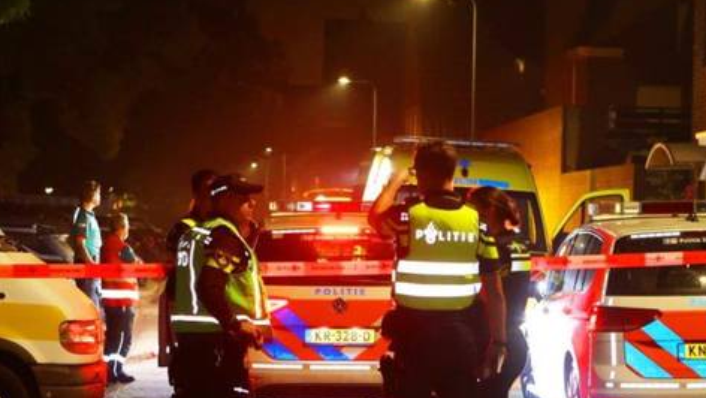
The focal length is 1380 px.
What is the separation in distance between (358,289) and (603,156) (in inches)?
979

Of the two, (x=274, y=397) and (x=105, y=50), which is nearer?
(x=274, y=397)

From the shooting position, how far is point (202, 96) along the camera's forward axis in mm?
55133

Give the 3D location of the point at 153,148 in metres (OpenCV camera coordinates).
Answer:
(-7.98, -2.00, 55.50)

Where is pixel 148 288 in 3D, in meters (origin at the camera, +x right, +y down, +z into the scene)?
(-4.53, 1.97, 30.71)

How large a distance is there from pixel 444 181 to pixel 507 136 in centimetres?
3520

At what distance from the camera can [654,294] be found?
955cm

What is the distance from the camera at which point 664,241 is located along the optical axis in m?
9.80

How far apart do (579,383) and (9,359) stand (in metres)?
3.97

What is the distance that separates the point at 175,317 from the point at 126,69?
104 ft

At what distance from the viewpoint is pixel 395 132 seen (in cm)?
7859

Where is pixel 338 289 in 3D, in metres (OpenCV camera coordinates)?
(-0.11, 0.67, 10.26)

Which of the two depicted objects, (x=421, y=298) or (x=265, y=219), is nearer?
(x=421, y=298)

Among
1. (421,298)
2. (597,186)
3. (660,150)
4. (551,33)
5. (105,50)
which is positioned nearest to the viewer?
(421,298)

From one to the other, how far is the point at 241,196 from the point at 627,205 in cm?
996

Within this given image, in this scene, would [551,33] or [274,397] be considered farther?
[551,33]

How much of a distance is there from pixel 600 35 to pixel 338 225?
3414 centimetres

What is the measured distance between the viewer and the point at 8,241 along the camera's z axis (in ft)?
31.5

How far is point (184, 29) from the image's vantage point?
40470 mm

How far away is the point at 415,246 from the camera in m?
6.75

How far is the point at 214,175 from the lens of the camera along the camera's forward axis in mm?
7875

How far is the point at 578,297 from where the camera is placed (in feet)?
33.4

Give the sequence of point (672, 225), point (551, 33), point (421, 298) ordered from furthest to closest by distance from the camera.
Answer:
point (551, 33), point (672, 225), point (421, 298)
